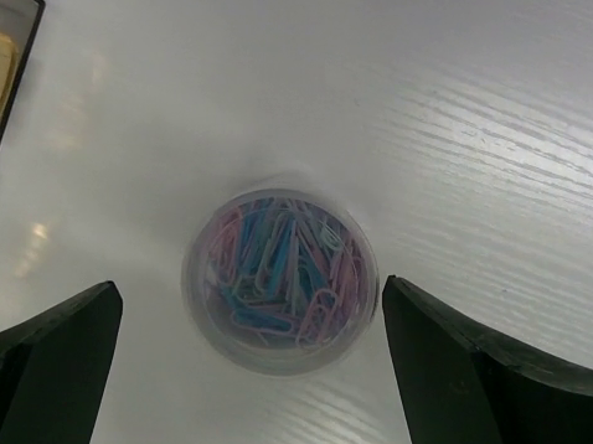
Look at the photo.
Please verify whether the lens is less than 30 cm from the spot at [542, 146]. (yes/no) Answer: Yes.
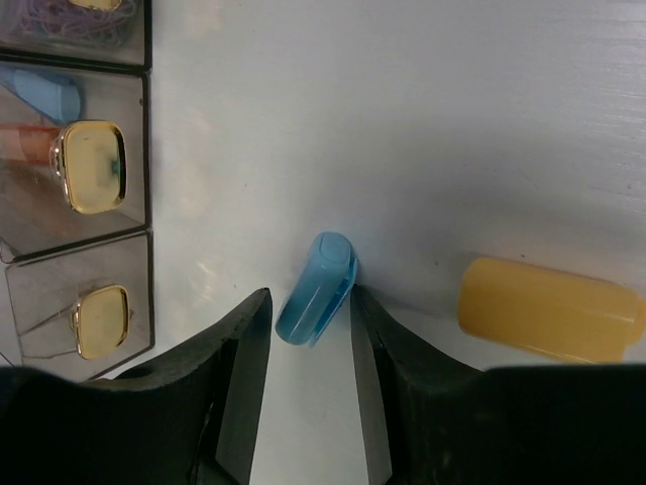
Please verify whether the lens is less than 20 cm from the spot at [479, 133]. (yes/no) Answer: Yes.
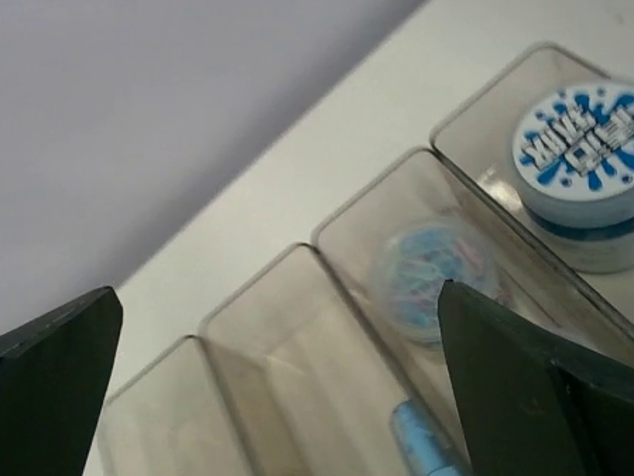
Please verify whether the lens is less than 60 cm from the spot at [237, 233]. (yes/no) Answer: Yes.
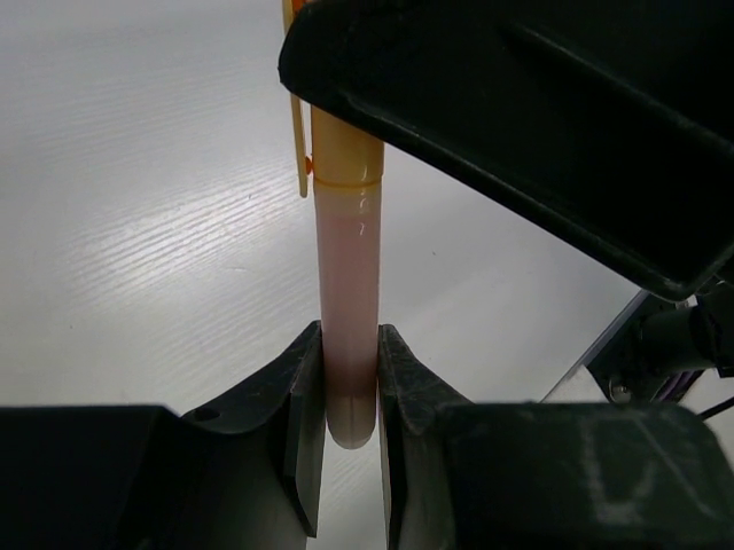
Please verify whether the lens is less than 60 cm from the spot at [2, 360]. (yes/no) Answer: Yes.
